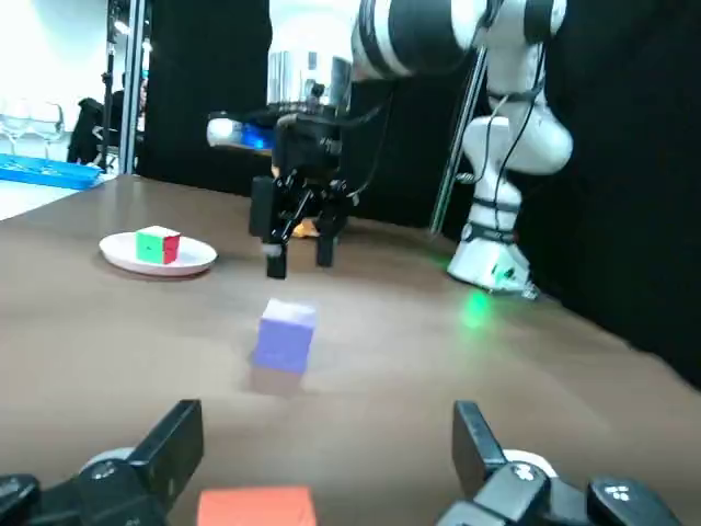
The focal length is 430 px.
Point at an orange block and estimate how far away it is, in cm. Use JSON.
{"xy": [257, 510], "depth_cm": 23.1}
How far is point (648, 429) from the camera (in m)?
0.538
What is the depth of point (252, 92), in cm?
143.2
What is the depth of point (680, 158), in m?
0.778
